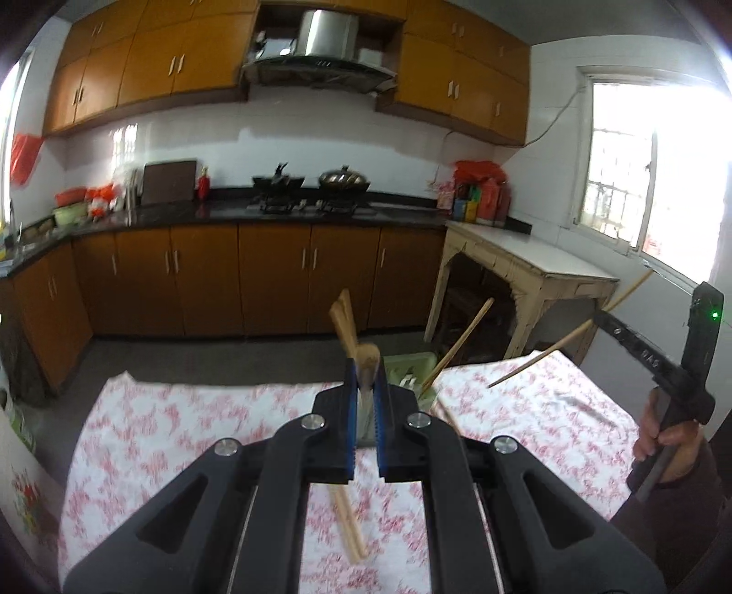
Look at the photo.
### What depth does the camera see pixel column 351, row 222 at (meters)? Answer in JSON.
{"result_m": 1.43}

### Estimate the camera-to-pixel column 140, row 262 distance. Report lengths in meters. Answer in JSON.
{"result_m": 1.15}

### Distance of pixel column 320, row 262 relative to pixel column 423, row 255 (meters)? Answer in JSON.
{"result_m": 0.61}

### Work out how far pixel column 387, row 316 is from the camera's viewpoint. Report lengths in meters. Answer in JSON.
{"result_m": 1.78}

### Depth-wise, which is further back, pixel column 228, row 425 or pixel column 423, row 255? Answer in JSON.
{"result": "pixel column 423, row 255"}

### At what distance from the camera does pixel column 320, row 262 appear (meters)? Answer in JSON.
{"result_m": 1.48}

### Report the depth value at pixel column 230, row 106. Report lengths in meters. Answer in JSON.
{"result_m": 1.37}

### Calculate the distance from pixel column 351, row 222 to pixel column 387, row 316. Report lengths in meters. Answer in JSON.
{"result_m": 0.66}

